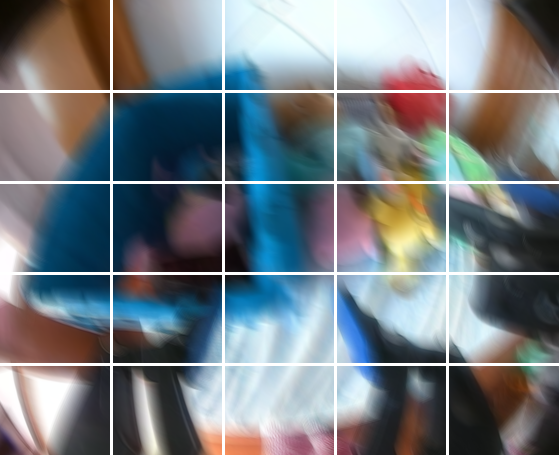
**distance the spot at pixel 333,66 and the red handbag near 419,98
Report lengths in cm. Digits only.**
34.2

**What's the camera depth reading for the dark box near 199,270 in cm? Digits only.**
34.6

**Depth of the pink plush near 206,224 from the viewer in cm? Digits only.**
40.2

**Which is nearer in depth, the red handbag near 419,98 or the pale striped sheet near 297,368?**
pale striped sheet

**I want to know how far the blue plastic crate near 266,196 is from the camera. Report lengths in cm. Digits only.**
17.8

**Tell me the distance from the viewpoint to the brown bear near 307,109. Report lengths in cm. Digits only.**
56.1

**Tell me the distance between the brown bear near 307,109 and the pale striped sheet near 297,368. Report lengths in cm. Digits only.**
67.1

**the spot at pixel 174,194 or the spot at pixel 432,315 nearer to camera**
spot at pixel 432,315

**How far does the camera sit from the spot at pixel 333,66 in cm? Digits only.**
58.9

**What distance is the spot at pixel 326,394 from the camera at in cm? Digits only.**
33.4

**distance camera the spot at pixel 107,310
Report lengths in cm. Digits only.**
14.6

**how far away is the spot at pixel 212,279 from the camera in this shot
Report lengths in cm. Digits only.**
34.7

